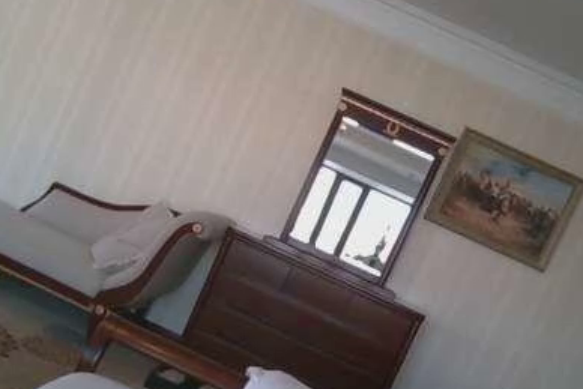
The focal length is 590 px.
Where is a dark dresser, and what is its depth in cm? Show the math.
Pixel: (272, 308)
Edges: (206, 283), (398, 366)
Size in pixels = √((398 − 206)² + (366 − 283)²) = 209 px
Real size ≈ 112.4 cm
Depth = focal length × real size ÷ size in pixels = 590 × 112.4 ÷ 209 = 317.3 cm
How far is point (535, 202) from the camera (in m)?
3.583
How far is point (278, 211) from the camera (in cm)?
363.7
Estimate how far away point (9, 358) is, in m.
2.505
